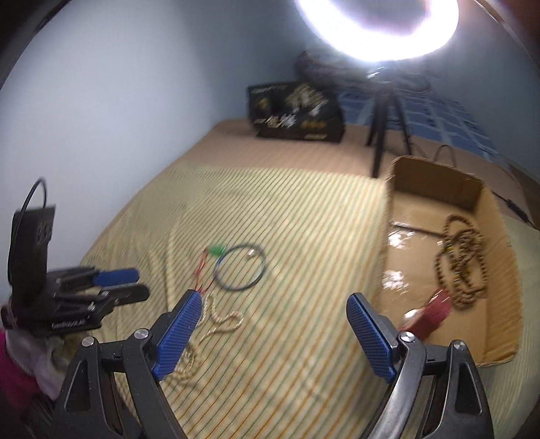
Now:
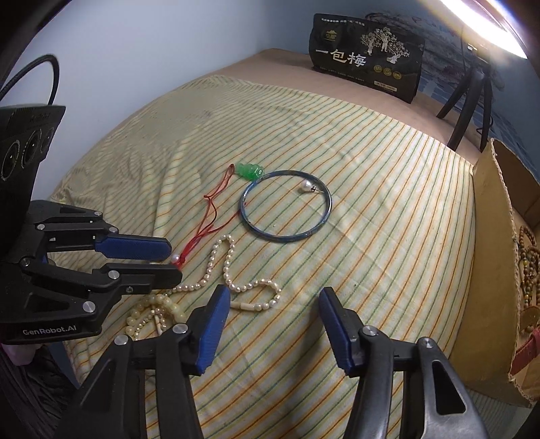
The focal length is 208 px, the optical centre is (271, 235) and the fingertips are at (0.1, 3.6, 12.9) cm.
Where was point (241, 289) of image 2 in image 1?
[221, 321]
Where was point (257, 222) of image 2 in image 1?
[226, 281]
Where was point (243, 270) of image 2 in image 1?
[221, 311]
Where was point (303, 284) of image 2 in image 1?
[254, 311]
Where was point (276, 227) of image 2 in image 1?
[236, 282]
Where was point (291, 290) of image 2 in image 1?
[248, 316]
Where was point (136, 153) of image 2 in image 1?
[139, 243]
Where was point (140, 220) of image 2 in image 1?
[157, 292]
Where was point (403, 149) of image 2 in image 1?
[323, 198]
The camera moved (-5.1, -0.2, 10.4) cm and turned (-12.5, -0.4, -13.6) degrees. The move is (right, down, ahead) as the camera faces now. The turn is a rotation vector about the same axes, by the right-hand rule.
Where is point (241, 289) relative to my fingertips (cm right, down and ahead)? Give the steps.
Match in image 1: (221, 321)
Lens distortion: too large to triangulate
Estimated depth ≈ 12.9 cm
Right of the camera ≈ -1.9 cm
Down from the camera ≈ 3.5 cm
Offset = (right, down, depth) − fingertips = (-1.9, 3.5, 12.9) − (0.1, 3.6, 12.9) = (-2.0, -0.1, 0.0) cm
Would closing now pinch that exact spot? maybe
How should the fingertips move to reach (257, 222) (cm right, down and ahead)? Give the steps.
Match in image 1: (226, 281)
Lens distortion: too large to triangulate
Estimated depth ≈ 15.4 cm
Right of the camera = (x − centre x) × depth ÷ focal length = (257 − 271) × 15.4 ÷ 208 = -1.0 cm
Down from the camera = (y − centre y) × depth ÷ focal length = (222 − 235) × 15.4 ÷ 208 = -1.0 cm
Offset = (right, down, depth) − fingertips = (-1.0, -1.0, 15.4) − (0.1, 3.6, 12.9) = (-1.1, -4.6, 2.5) cm
Would closing now pinch that exact spot? no
